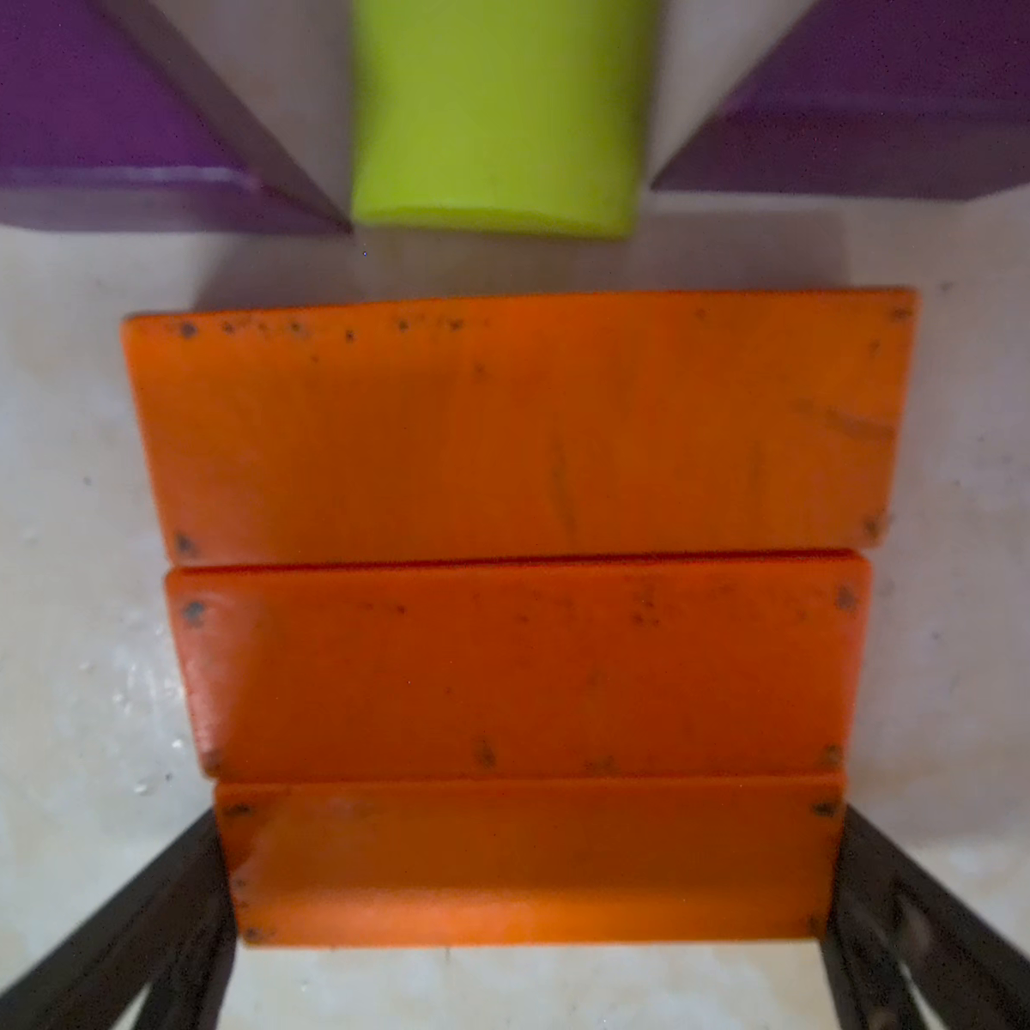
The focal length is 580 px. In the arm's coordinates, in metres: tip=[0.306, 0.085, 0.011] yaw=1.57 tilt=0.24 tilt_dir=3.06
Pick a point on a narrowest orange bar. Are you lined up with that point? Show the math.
Narrowest orange bar: at (524, 860)
Where the gripper would land: (515, 838)
Error right in the picture: about 0.001 m
Error up in the picture: about 0.006 m (measured in the arm's xy plane; from this camera angle, the point appears below the landing spot)
Picture right, in the arm's axes = (cos(yaw), sin(yaw)) = (cos(1.57), sin(1.57)) = (0.001, 1.000)
Picture up, in the arm's axes = (-sin(yaw), cos(yaw)) = (-1.000, 0.001)
Move = error right * picture right + error up * picture up = 0.001 * (0.001, 1.000) + 0.006 * (-1.000, 0.001) = (-0.006, 0.001) m
New position = tip + move = (0.306, 0.085) + (-0.006, 0.001) = (0.300, 0.086) m
Length of the move = sqrt((-0.006)^2 + 0.001^2) = 0.006 m
Lined up (within 0.02 m)? 0.006 < 0.02, so yes
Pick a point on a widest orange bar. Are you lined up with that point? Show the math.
Widest orange bar: at (516, 428)
Where the gripper would land: (515, 838)
Error right in the picture: about -0.001 m
Error up in the picture: about 0.064 m
Picture right, in the arm's axes = (cos(yaw), sin(yaw)) = (cos(1.57), sin(1.57)) = (0.001, 1.000)
Picture up, in the arm's axes = (-sin(yaw), cos(yaw)) = (-1.000, 0.001)
Move = error right * picture right + error up * picture up = -0.001 * (0.001, 1.000) + 0.064 * (-1.000, 0.001) = (-0.064, -0.001) m
New position = tip + move = (0.306, 0.085) + (-0.064, -0.001) = (0.242, 0.084) m
Length of the move = sqrt((-0.064)^2 + (-0.001)^2) = 0.064 m
Lined up (within 0.02 m)? 0.064 >= 0.02, so no
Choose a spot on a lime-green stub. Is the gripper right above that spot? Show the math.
Lime-green stub: at (493, 116)
Where the gripper would land: (515, 838)
Error right in the picture: about -0.003 m
Error up in the picture: about 0.094 m
Picture right, in the arm's axes = (cos(yaw), sin(yaw)) = (cos(1.57), sin(1.57)) = (0.001, 1.000)
Picture up, in the arm's axes = (-sin(yaw), cos(yaw)) = (-1.000, 0.001)
Move = error right * picture right + error up * picture up = -0.003 * (0.001, 1.000) + 0.094 * (-1.000, 0.001) = (-0.094, -0.003) m
New position = tip + move = (0.306, 0.085) + (-0.094, -0.003) = (0.212, 0.082) m
Length of the move = sqrt((-0.094)^2 + (-0.003)^2) = 0.094 m
Lined up (within 0.02 m)? 0.094 >= 0.02, so no
